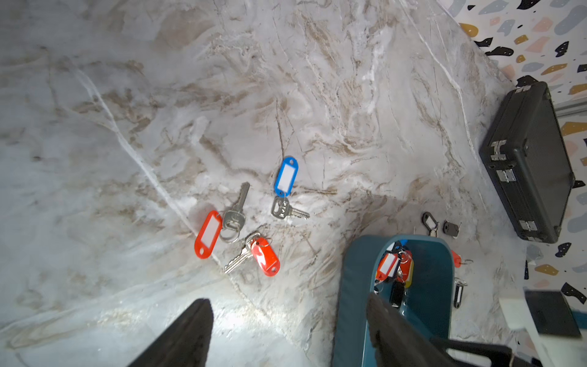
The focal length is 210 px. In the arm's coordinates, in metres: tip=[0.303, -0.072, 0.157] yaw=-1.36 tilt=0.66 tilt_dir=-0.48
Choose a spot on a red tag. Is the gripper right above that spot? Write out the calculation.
Red tag: at (208, 233)
Going straight down, the gripper lands at: (231, 242)
Error right in the picture: about -0.025 m
Error up in the picture: about 0.014 m
Picture right, in the arm's axes = (cos(yaw), sin(yaw)) = (cos(-1.36), sin(-1.36)) = (0.209, -0.978)
Picture up, in the arm's axes = (-sin(yaw), cos(yaw)) = (0.978, 0.209)
Move = error right * picture right + error up * picture up = -0.025 * (0.209, -0.978) + 0.014 * (0.978, 0.209) = (0.008, 0.027) m
Target = tip + move = (0.303, -0.072) + (0.008, 0.027) = (0.311, -0.045) m
Distance to move = sqrt(0.008^2 + 0.027^2) = 0.028 m
Lined up (within 0.02 m)? 0.028 >= 0.02, so no
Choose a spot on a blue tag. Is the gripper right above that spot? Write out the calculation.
Blue tag: at (284, 184)
Going straight down, the gripper lands at: (231, 242)
Error right in the picture: about 0.060 m
Error up in the picture: about 0.061 m
Picture right, in the arm's axes = (cos(yaw), sin(yaw)) = (cos(-1.36), sin(-1.36)) = (0.209, -0.978)
Picture up, in the arm's axes = (-sin(yaw), cos(yaw)) = (0.978, 0.209)
Move = error right * picture right + error up * picture up = 0.060 * (0.209, -0.978) + 0.061 * (0.978, 0.209) = (0.072, -0.046) m
Target = tip + move = (0.303, -0.072) + (0.072, -0.046) = (0.375, -0.118) m
Distance to move = sqrt(0.072^2 + (-0.046)^2) = 0.085 m
Lined up (within 0.02 m)? 0.085 >= 0.02, so no
